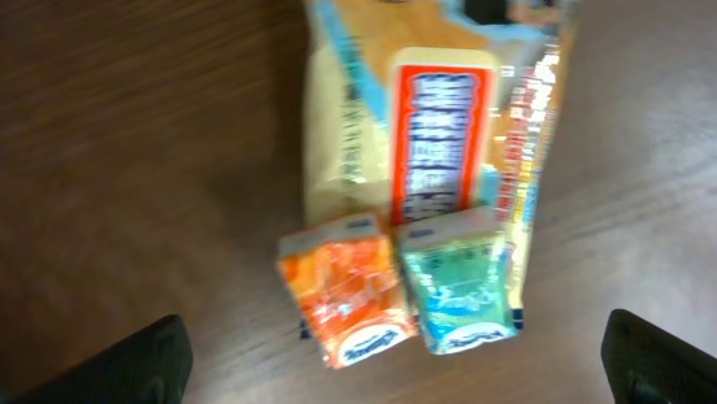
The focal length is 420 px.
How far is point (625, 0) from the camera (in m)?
0.220
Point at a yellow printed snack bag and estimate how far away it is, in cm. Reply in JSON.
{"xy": [443, 25], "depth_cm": 17.9}
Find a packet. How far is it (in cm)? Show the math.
Location: (337, 269)
Opposite edges: (298, 307), (397, 274)
Size in pixels = √((397 − 298)² + (307 − 274)²) = 104 px
Actual size ≈ 5.0 cm
Depth = focal length × actual size / size in pixels = 420 × 5.0 / 104 = 20.2 cm
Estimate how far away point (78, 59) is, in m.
0.202
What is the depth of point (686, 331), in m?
0.308
